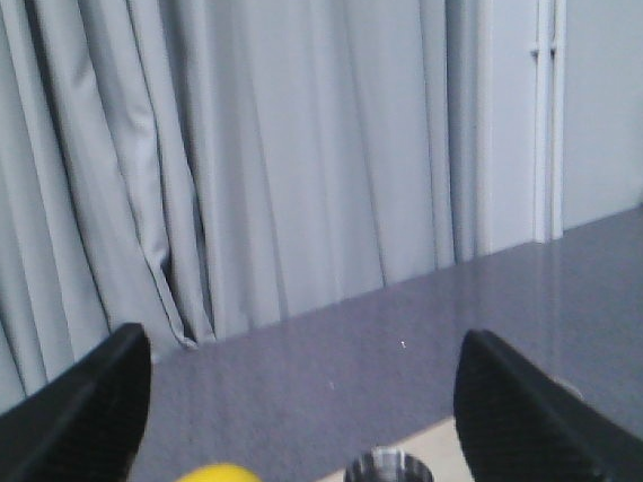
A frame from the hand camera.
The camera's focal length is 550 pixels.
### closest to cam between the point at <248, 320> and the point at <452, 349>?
point at <452, 349>

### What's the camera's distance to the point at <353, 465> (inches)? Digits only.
12.4

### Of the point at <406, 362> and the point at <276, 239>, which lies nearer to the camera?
point at <406, 362>

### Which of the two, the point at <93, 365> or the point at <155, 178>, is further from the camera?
point at <155, 178>

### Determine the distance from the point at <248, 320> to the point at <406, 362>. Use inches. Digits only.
9.6

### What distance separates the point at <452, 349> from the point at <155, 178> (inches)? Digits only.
16.3

